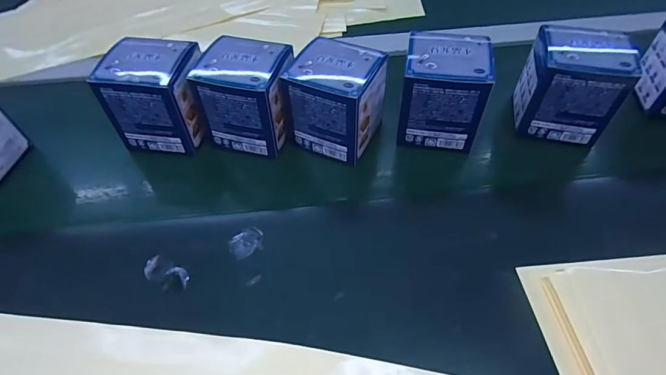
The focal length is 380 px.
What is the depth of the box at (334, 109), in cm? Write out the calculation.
Endpoints: (335, 38), (335, 159)
Actual size ≈ 12.7 cm
Apparent size = 159 - 38 = 121 px
Depth = focal length × actual size / apparent size = 380 × 12.7 / 121 = 39.9 cm
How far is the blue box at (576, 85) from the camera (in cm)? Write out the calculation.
Endpoints: (518, 78), (640, 77)
Actual size ≈ 13.0 cm
Apparent size = √((640 - 518)² + (78 - 77)²) = 122 px
Depth = focal length × actual size / apparent size = 380 × 13.0 / 122 = 40.5 cm
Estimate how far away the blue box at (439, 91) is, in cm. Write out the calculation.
Endpoints: (445, 33), (445, 149)
Actual size ≈ 12.3 cm
Apparent size = 149 - 33 = 116 px
Depth = focal length × actual size / apparent size = 380 × 12.3 / 116 = 40.3 cm
